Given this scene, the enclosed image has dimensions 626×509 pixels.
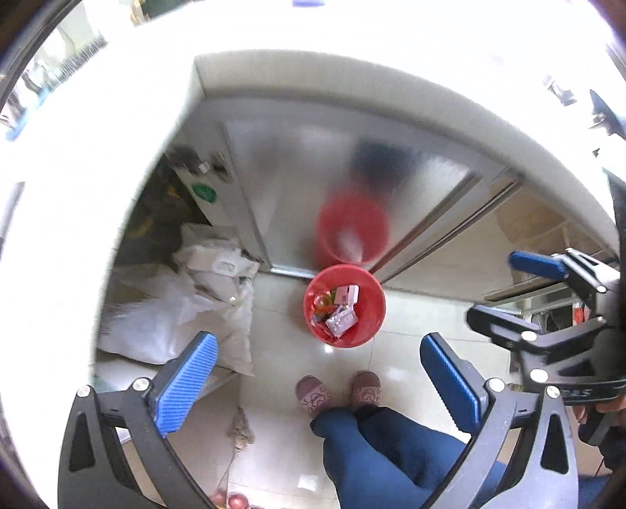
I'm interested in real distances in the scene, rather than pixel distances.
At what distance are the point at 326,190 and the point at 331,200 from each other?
2.5 cm

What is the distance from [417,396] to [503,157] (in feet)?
2.737

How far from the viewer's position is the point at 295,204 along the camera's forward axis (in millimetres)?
367

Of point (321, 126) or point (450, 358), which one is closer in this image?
point (450, 358)

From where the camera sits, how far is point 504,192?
217 millimetres

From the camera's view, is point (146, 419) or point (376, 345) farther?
point (376, 345)

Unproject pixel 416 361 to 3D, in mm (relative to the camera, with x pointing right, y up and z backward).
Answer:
(365, -357, -758)

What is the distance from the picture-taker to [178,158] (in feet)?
0.866

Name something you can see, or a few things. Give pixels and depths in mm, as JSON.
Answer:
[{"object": "red bin", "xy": [370, 313], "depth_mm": 649}, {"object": "steel cabinet doors", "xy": [297, 176], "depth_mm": 292}]

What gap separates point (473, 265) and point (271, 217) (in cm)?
44.8

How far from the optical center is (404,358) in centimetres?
76.0

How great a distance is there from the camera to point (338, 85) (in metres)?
0.145

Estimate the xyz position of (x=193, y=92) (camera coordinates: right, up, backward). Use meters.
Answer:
(-0.106, 0.147, -0.146)

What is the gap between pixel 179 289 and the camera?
393mm

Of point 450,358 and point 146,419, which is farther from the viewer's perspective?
point 450,358

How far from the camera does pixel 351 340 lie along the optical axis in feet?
2.027

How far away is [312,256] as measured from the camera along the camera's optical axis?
60.5cm

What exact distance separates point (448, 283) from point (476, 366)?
0.474 metres
